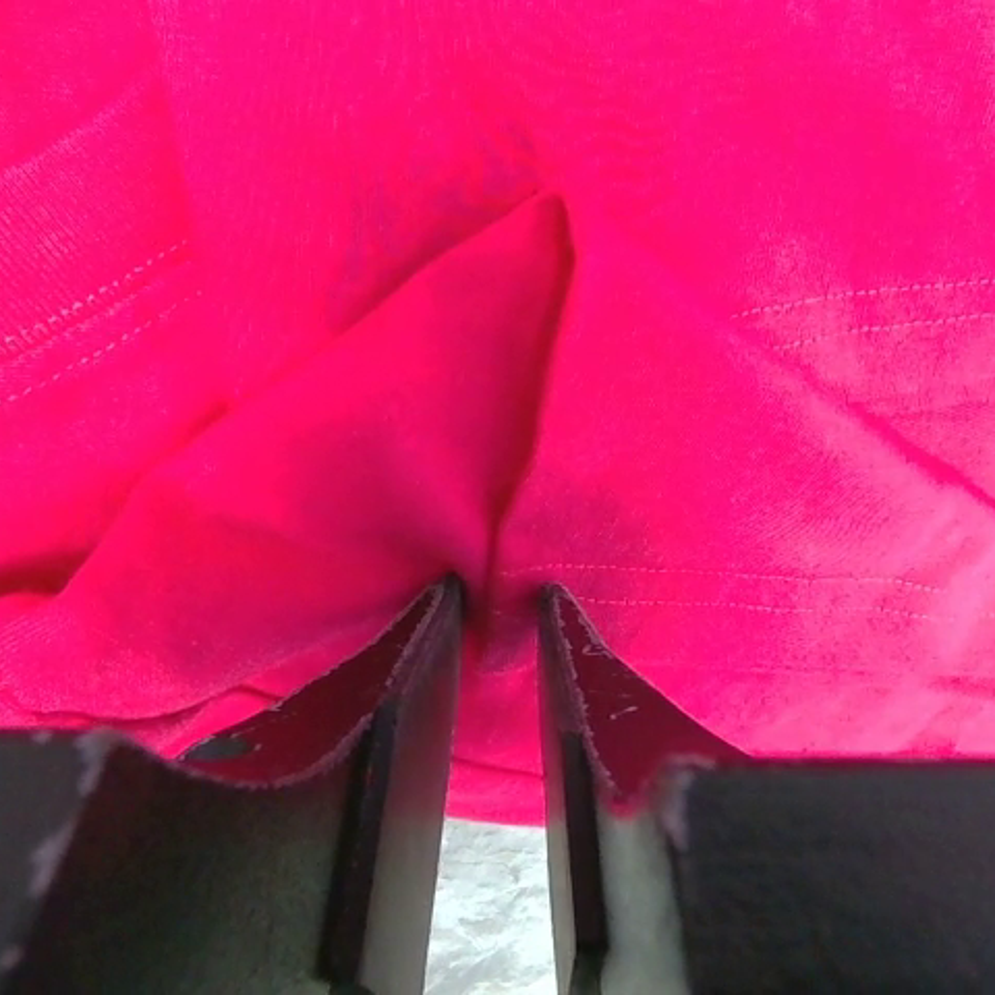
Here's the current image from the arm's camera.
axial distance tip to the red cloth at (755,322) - 28 mm
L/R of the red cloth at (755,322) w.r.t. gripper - Right
